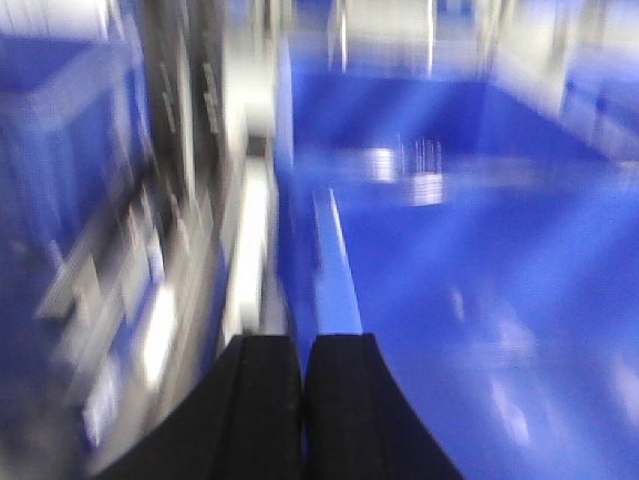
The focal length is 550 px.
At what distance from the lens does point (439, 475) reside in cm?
7.7

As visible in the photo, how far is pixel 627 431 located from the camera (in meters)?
0.468

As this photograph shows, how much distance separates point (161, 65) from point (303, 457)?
29.37 inches

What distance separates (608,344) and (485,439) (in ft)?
0.569

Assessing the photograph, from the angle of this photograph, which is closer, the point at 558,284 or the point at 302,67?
the point at 558,284

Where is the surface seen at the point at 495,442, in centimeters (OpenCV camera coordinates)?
(13.6, 15.7, 44.6)

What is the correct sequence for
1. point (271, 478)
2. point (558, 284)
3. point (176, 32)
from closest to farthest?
point (271, 478) < point (558, 284) < point (176, 32)

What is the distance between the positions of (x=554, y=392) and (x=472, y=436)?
96 millimetres

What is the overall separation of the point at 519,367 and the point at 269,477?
18.83 inches

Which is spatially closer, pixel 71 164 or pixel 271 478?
pixel 271 478

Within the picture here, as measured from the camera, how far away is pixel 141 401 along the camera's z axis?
426 mm

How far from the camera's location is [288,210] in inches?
17.51

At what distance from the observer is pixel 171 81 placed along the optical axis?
29.96 inches

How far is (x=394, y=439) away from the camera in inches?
3.28

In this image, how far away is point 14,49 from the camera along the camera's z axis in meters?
0.839

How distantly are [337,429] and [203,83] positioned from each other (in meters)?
0.784

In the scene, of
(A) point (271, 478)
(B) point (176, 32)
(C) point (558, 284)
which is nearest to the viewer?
(A) point (271, 478)

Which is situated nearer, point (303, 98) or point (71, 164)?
point (71, 164)

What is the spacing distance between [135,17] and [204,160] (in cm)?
22.7

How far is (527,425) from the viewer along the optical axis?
18.28 inches

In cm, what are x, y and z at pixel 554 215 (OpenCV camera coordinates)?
(18.6, -2.0, 44.7)

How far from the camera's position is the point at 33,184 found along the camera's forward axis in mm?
560

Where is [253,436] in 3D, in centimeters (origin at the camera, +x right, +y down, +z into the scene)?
(-1.0, 2.9, 8.3)
